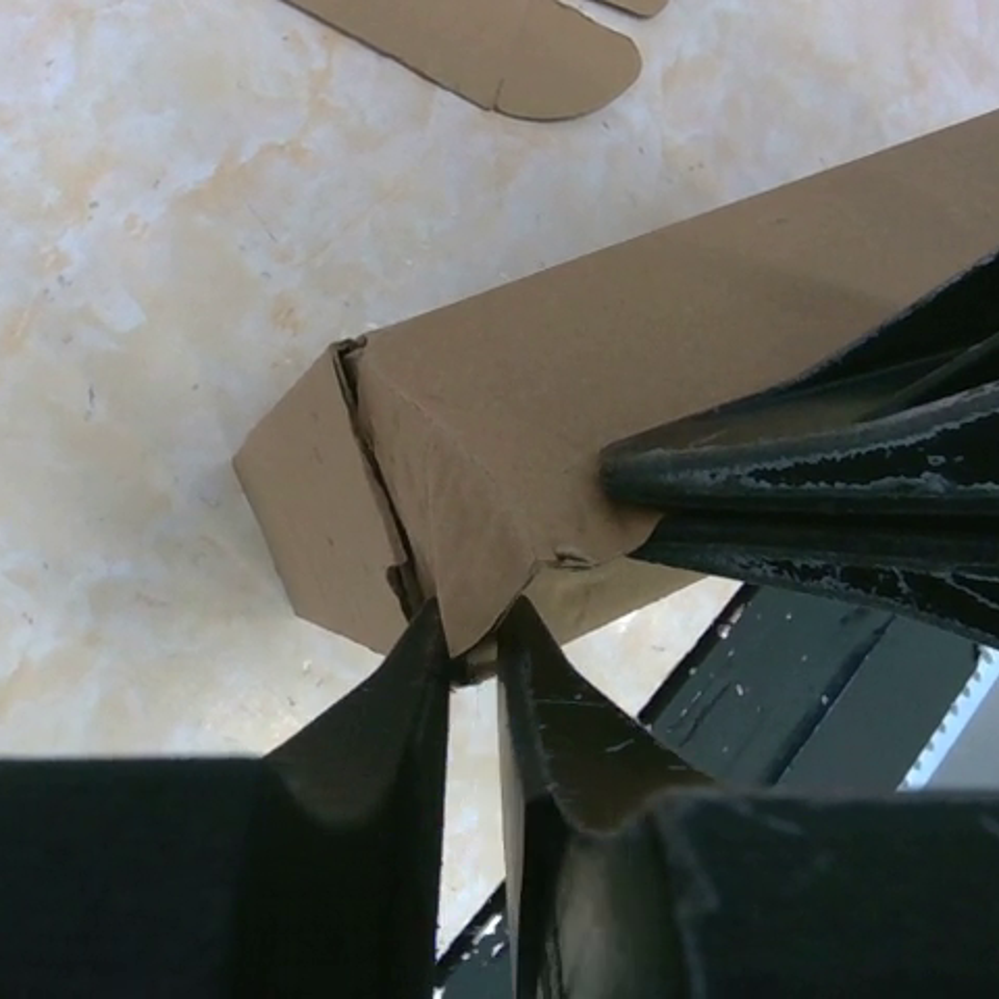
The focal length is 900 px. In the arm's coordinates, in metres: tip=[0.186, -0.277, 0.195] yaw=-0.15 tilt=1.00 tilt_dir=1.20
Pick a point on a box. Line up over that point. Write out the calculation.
Box: at (415, 463)
Where the gripper would land: (310, 598)
Offset right in the image ≈ -0.014 m, after correcting for the viewing angle (in raw pixels, the point is right of the landing spot)
Offset up in the image ≈ 0.024 m
Image right, in the arm's axes = (cos(yaw), sin(yaw)) = (cos(-0.15), sin(-0.15)) = (0.989, -0.149)
Image up, in the arm's axes = (-sin(yaw), cos(yaw)) = (0.149, 0.989)
Move = offset right × image right + offset up × image up = -0.014 × (0.989, -0.149) + 0.024 × (0.149, 0.989) = (-0.010, 0.026) m
Target = tip + move = (0.186, -0.277) + (-0.010, 0.026) = (0.176, -0.251) m
Distance to move = √((-0.010)² + 0.026²) = 0.028 m
Lined up already (within 0.02 m)? 0.028 ≥ 0.02, so no
